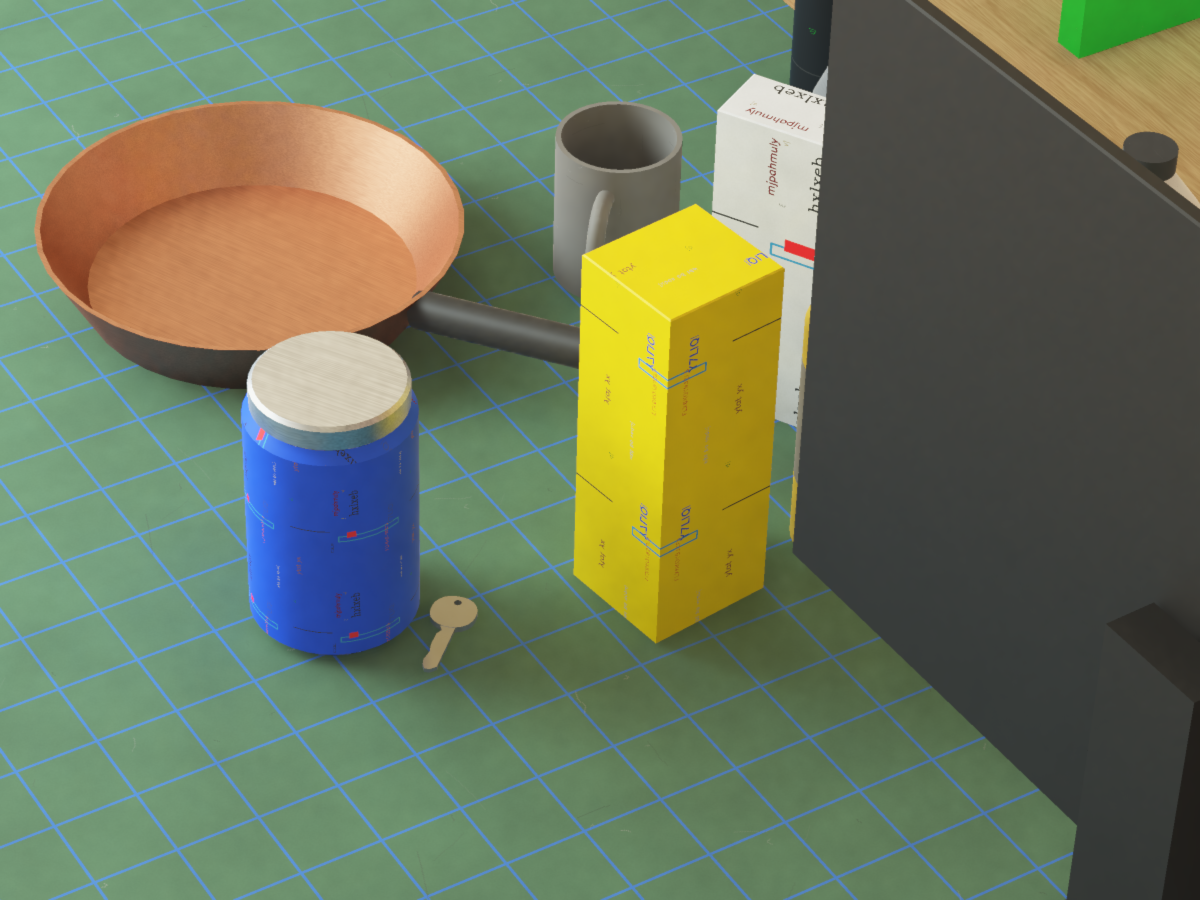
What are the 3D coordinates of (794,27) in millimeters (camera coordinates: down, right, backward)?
(-254, 117, -2311)

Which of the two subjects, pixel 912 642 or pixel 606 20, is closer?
pixel 912 642

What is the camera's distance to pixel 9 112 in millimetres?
2306

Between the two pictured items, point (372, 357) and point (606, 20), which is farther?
point (606, 20)

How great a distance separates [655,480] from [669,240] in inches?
4.66

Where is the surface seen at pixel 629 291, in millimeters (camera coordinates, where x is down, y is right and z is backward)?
(-76, 14, -1837)

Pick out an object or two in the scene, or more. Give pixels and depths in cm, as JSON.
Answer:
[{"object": "key", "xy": [449, 623], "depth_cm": 195.1}, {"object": "mug", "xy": [611, 179], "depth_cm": 211.7}]

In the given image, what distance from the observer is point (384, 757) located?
1.878m

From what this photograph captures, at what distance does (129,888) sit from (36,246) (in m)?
0.521

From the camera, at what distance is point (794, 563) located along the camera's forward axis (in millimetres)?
1999

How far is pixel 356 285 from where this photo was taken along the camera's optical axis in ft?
7.126

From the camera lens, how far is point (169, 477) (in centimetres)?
204.2

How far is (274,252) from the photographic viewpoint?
2195 millimetres

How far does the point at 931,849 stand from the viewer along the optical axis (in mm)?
1838

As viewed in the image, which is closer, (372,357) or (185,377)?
(372,357)

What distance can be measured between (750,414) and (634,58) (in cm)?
52.4

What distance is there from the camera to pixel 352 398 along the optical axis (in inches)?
73.19

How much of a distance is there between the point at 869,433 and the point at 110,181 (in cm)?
65.8
